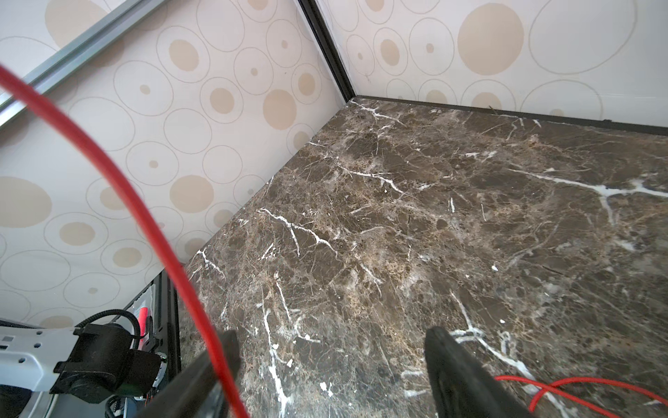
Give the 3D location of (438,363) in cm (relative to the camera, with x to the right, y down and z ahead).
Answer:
(3.7, 5.2, 8.3)

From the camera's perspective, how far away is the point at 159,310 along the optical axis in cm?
56.9

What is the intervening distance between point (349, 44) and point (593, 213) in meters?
0.614

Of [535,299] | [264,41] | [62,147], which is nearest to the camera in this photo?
[535,299]

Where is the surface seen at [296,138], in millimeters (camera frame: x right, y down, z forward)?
(-118, -204, 759)

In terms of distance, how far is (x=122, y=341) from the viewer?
390 millimetres

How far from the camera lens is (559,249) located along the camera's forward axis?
0.261 m

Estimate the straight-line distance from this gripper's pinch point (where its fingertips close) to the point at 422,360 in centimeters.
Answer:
22.7

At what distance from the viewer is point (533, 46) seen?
0.349 meters

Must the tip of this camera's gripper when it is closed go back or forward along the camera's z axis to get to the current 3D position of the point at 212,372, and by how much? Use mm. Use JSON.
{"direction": "back", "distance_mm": 21}

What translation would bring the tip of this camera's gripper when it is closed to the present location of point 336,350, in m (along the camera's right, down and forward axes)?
(0.005, 0.131, 0.221)

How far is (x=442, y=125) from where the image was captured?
46.5cm

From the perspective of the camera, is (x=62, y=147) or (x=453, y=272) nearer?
(x=453, y=272)

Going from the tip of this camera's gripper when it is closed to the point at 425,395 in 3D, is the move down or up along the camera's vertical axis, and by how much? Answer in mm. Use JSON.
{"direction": "down", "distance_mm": 135}

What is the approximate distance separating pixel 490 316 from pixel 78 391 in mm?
568

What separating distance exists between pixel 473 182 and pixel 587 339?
0.683ft

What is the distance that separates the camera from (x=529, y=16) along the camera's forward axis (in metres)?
0.329

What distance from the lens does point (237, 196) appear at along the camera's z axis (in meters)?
0.720

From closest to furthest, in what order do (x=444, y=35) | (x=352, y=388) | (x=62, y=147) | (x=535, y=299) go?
(x=535, y=299)
(x=352, y=388)
(x=444, y=35)
(x=62, y=147)

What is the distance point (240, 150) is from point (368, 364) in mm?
602

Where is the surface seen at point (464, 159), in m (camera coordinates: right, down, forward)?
(0.220, -0.074, 0.393)

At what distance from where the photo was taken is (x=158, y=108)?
54.8cm

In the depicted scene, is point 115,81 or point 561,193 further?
point 115,81

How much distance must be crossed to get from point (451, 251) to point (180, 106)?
0.652 m

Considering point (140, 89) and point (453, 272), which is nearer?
point (453, 272)

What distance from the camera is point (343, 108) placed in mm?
720
